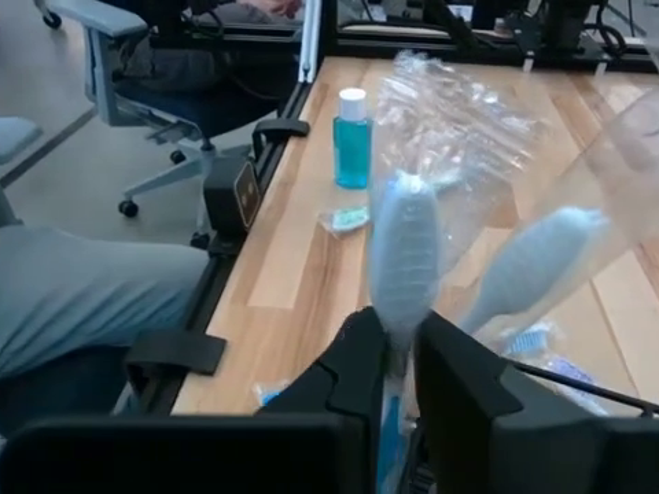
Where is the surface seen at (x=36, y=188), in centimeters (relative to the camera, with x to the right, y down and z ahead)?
(-126.9, -25.3, 200.5)

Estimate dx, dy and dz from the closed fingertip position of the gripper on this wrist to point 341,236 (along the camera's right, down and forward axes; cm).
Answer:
(-0.7, -2.7, 26.5)

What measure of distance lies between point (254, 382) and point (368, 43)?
0.591 metres

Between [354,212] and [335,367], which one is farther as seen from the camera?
[354,212]

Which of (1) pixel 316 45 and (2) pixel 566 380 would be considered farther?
(1) pixel 316 45

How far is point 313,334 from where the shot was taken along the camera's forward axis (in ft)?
0.979

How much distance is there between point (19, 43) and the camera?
3415mm

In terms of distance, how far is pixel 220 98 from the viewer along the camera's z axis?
130.4 centimetres

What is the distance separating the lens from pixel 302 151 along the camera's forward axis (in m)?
0.481

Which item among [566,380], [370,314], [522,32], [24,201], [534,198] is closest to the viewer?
[370,314]

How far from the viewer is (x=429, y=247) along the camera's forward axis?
0.279 feet

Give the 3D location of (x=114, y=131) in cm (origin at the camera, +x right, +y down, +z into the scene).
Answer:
(-111.5, -60.4, 238.8)

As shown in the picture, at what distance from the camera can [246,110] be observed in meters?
1.360

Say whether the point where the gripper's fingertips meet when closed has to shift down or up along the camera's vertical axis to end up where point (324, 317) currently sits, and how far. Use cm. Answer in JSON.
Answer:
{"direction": "down", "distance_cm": 3.0}

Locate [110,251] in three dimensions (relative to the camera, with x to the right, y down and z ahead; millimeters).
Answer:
(-332, 7, 698)

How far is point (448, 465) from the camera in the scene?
0.249ft

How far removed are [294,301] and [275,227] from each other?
87mm

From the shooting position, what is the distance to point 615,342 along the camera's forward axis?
0.936 feet

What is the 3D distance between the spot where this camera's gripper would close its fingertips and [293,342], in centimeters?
19.5

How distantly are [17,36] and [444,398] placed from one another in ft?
14.740

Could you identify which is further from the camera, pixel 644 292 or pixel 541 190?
pixel 541 190

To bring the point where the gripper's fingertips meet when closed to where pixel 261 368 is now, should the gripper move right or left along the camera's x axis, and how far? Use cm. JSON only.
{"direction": "left", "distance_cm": 5.9}

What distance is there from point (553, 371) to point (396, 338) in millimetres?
224

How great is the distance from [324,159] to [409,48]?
334 mm

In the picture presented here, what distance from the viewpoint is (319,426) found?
0.116 ft

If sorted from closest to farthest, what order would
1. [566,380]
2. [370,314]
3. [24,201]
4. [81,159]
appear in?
[370,314] → [566,380] → [24,201] → [81,159]

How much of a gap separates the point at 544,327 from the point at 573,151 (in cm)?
26.9
